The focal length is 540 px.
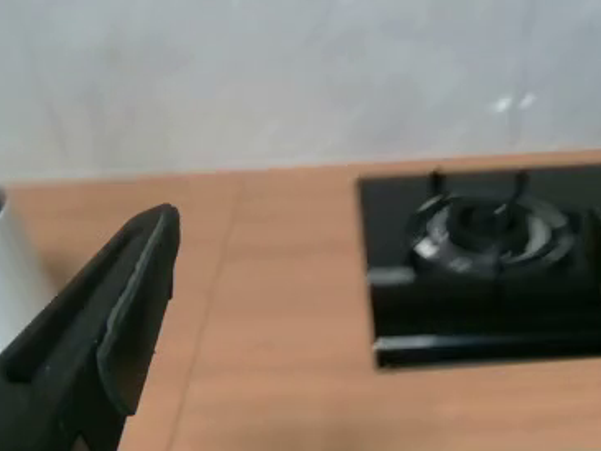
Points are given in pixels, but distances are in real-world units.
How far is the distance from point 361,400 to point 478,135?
606mm

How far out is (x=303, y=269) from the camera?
678 mm

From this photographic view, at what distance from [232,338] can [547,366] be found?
328mm

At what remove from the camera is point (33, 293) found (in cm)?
51.5

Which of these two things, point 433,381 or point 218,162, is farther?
point 218,162

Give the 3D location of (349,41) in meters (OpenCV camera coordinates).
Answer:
(0.080, -0.294, 0.861)

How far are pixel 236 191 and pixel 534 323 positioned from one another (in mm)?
483

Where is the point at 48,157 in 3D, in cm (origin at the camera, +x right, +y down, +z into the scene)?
(-45.1, -12.3, 100.7)

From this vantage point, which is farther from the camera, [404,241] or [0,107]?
[0,107]

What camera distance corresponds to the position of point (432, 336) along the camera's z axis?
1.851 feet

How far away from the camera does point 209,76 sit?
2.994ft

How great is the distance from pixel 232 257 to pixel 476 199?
0.345m

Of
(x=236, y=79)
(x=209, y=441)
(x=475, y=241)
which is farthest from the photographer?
(x=236, y=79)

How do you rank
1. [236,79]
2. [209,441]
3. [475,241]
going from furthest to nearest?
[236,79] > [475,241] > [209,441]

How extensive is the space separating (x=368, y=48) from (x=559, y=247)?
1.420 feet

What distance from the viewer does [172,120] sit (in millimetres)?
959

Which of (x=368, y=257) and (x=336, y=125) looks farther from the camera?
(x=336, y=125)

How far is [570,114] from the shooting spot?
91.0 cm

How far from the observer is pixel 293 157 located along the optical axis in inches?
38.10

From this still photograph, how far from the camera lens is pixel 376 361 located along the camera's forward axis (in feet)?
1.789

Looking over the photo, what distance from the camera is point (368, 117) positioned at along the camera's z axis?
0.943m

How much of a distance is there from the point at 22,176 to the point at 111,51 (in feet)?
1.003

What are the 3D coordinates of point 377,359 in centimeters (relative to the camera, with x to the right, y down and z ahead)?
(8.0, 13.8, 54.7)
